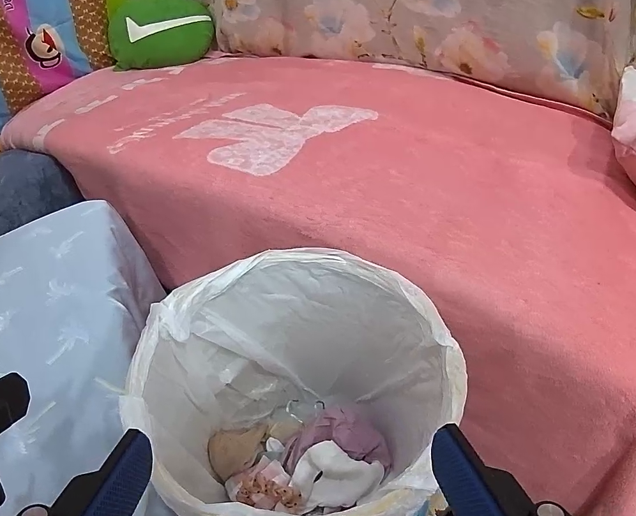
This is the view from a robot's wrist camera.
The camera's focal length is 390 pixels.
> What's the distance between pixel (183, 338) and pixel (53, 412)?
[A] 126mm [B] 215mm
A
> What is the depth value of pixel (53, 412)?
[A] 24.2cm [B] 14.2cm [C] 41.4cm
A
